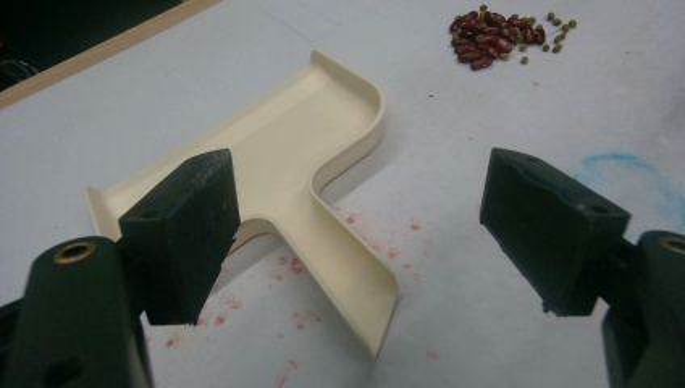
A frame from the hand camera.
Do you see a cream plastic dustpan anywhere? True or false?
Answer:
true
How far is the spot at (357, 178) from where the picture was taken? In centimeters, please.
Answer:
19.6 cm
